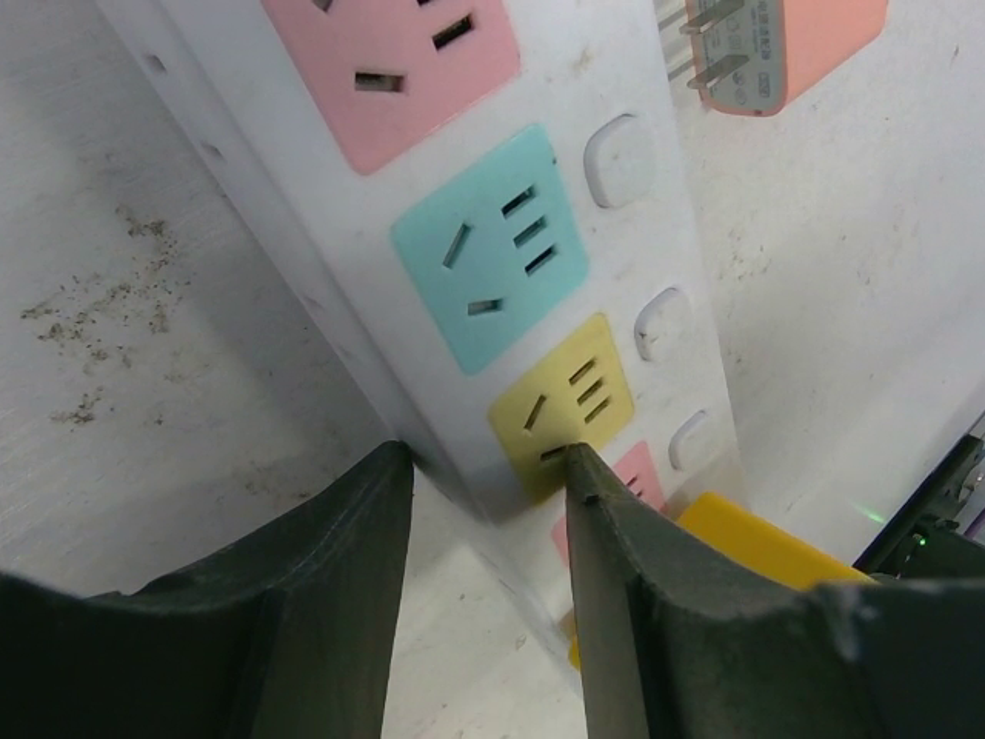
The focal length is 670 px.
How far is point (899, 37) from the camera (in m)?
0.226
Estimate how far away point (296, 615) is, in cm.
7.0
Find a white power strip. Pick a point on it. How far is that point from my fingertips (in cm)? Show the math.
Where the fingertips would meet: pixel (484, 453), depth ≈ 14.9 cm
White power strip: pixel (490, 262), depth ≈ 11.5 cm
Ahead = object depth - fingertip depth = 11.5 - 14.9 = -3.4 cm
Right of the fingertips ≈ 0.2 cm
Down from the fingertips ≈ -3.7 cm
Total distance = √(ahead² + right² + down²) = √((-3.4)² + 0.2² + (-3.7)²) = 5.0 cm
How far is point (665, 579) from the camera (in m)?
0.073
